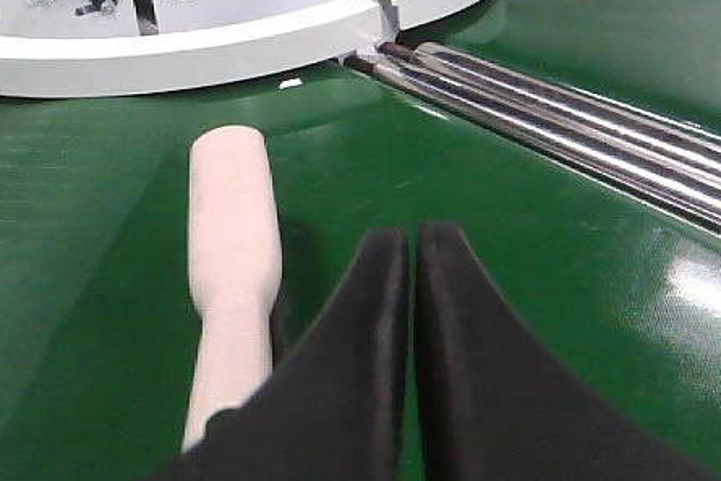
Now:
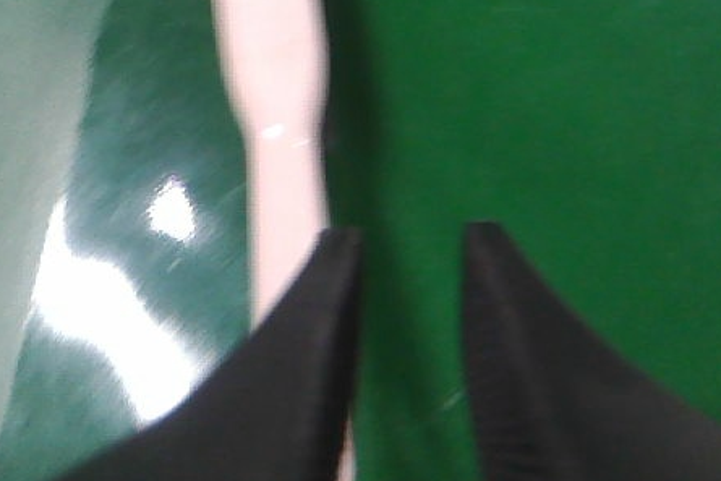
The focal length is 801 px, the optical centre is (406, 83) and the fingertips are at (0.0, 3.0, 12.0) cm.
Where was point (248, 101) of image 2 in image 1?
[205, 284]
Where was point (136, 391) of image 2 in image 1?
out of view
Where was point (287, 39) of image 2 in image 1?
[247, 242]
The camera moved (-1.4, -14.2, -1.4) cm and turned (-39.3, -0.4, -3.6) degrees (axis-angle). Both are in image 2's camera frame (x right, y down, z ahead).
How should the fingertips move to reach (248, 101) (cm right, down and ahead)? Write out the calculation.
Match in image 1: (205, 284)
Lens distortion: small
Corrected for the turn = (205, 284) rotated by (39.3, 0.4, 3.6) degrees = (201, -308)
Parallax in y = -308 − 101 = -409 px
Pixels from centre = -308 − 83 = -391 px
Depth = (focal length × move down − pixels from centre × move ahead) ÷ parallax = (801 × (-14.2) − (-391) × (-1.4)) ÷ (-409) = (-11374.2 − 547.4) ÷ (-409) = -11921.6 ÷ (-409) = 29.1 cm
Right of the camera = (x − centre x) × depth ÷ focal length = (248 − 406) × 29.1 ÷ 801 = -5.7 cm
Down from the camera = (y − centre y) × depth ÷ focal length = (101 − 83) × 29.1 ÷ 801 = 0.7 cm
Offset = (right, down, depth) − fingertips = (-5.7, 0.7, 29.1) − (0.0, 3.0, 12.0) = (-5.7, -2.3, 17.1) cm
Between the fingers? no
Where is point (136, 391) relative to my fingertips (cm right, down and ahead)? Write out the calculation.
Match in image 1: out of view, so can't triangulate
Depth ≈ 30.5 cm
Right of the camera ≈ -10.2 cm
Down from the camera ≈ 11.6 cm
Offset = (right, down, depth) − fingertips = (-10.2, 11.6, 30.5) − (0.0, 3.0, 12.0) = (-10.2, 8.6, 18.5) cm
Between the fingers? no
